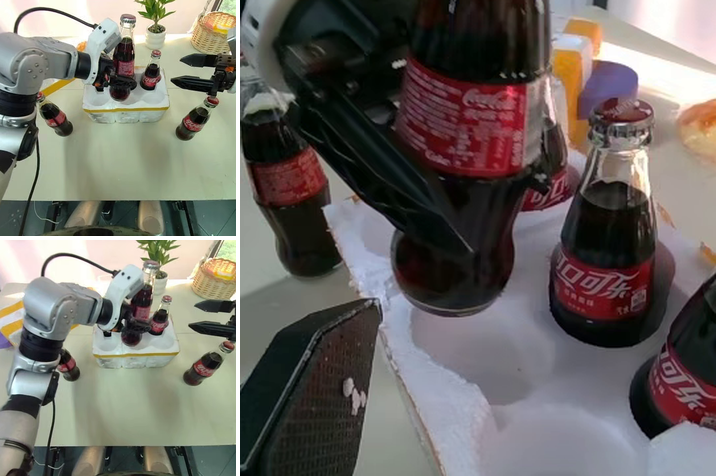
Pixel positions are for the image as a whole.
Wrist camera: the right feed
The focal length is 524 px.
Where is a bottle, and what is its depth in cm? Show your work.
Position in the image: (610, 255)
Edges: (597, 343), (614, 98)
Size in pixels = sqrt((614 - 597)^2 + (343 - 98)^2) = 246 px
True size: about 12.5 cm
Depth = focal length * true size / size in pixels = 524 * 12.5 / 246 = 26.6 cm
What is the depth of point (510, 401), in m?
0.261
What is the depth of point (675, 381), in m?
0.224
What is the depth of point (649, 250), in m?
0.259
